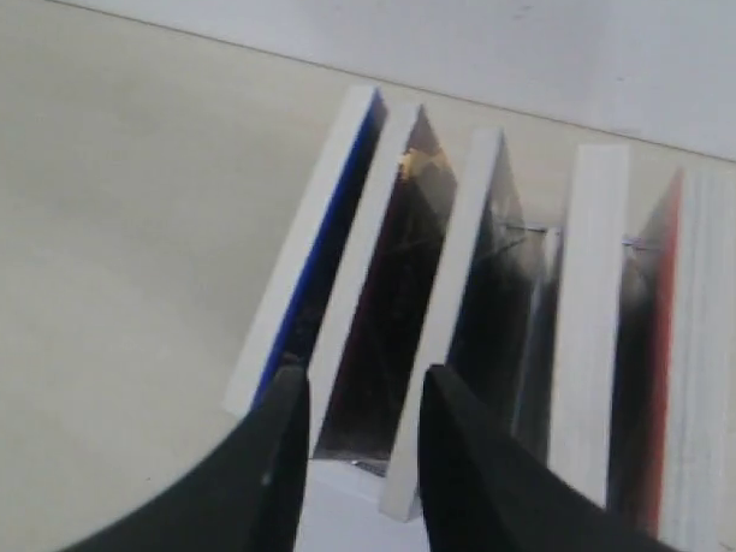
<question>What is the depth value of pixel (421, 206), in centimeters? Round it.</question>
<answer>Roughly 27 centimeters</answer>
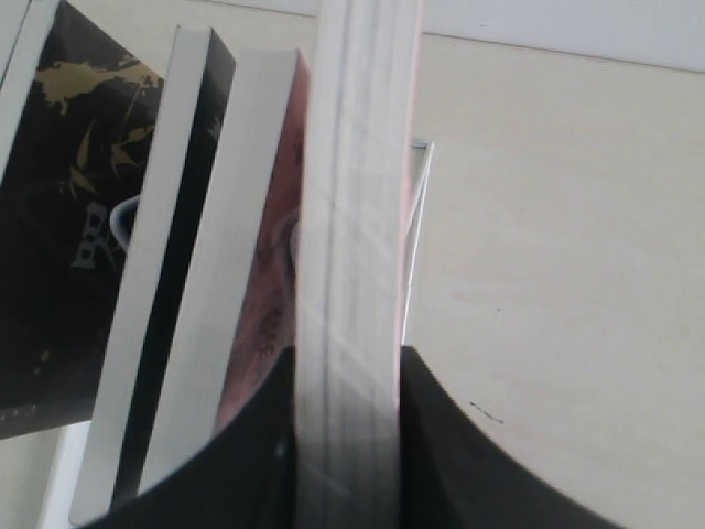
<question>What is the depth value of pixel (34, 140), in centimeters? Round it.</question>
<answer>Roughly 18 centimeters</answer>
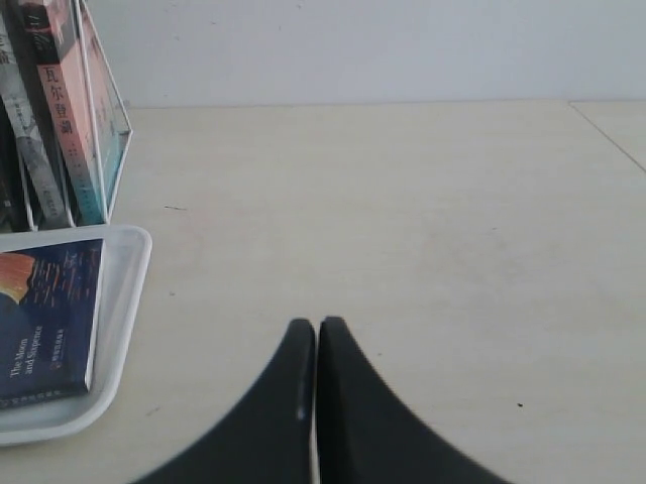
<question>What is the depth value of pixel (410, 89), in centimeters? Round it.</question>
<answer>Roughly 66 centimeters</answer>
